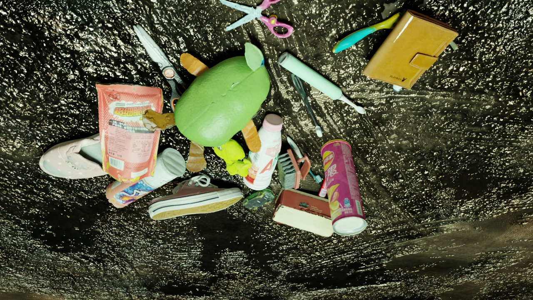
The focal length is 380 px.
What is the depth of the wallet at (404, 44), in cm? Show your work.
Opposite edges: (435, 19), (387, 82)
True size across the view ~ 13.9 cm
Size in pixels = sqrt((435 - 387)**2 + (82 - 19)**2) = 79 px
Distance = focal length * true size / size in pixels = 380 * 13.9 / 79 = 66.9 cm
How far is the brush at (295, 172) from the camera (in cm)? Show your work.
Opposite edges: (290, 148), (290, 188)
True size across the view ~ 9.4 cm
Size in pixels = 188 - 148 = 40 px
Distance = focal length * true size / size in pixels = 380 * 9.4 / 40 = 89.3 cm
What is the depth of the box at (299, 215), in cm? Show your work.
Opposite edges: (273, 214), (333, 232)
True size across the view ~ 16.7 cm
Size in pixels = sqrt((333 - 273)**2 + (232 - 214)**2) = 63 px
Distance = focal length * true size / size in pixels = 380 * 16.7 / 63 = 100.7 cm
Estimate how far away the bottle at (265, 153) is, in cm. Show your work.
Opposite edges: (276, 114), (253, 189)
True size across the view ~ 17.7 cm
Size in pixels = sqrt((276 - 253)**2 + (189 - 114)**2) = 78 px
Distance = focal length * true size / size in pixels = 380 * 17.7 / 78 = 86.2 cm
